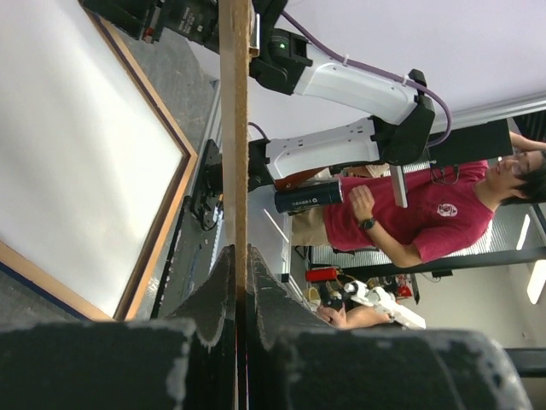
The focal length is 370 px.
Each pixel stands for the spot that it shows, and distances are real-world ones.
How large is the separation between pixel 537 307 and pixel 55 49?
4480 mm

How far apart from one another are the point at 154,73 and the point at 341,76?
0.333 metres

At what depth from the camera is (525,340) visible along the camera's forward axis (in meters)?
3.649

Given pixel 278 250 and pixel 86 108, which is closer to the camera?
pixel 86 108

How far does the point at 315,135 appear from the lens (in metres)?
0.675

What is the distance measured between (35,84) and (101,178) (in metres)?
0.135

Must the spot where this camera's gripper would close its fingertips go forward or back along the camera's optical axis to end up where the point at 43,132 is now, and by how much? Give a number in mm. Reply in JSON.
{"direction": "forward", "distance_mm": 253}

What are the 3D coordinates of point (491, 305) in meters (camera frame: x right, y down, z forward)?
(2.201, 1.014, 3.865)

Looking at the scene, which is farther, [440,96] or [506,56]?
[440,96]

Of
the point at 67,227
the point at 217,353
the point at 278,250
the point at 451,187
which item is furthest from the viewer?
the point at 451,187

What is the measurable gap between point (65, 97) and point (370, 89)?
41.1 cm

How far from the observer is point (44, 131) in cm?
40.3

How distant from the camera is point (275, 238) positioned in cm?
110.7

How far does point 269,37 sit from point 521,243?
434.3cm

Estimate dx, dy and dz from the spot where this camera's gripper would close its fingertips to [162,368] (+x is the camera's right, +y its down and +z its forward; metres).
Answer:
(0.003, -0.005, -0.118)

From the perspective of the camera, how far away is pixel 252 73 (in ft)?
1.648

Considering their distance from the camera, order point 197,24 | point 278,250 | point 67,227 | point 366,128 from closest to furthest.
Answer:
point 67,227, point 197,24, point 366,128, point 278,250

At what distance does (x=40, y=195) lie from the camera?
385mm

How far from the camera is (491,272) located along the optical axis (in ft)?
13.008

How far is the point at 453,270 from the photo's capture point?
4.063 meters

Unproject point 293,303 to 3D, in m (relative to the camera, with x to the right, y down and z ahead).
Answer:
(0.005, 0.023, 0.088)

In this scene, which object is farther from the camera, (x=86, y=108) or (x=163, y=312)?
(x=163, y=312)

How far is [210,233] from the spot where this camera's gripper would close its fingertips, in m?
0.597

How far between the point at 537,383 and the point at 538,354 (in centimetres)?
23.9

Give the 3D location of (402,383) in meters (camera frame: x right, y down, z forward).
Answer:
(0.011, 0.015, 0.031)

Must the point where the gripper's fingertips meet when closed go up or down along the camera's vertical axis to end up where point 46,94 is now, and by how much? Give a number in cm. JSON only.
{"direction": "up", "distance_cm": 14.9}

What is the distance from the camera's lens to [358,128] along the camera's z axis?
0.643 m
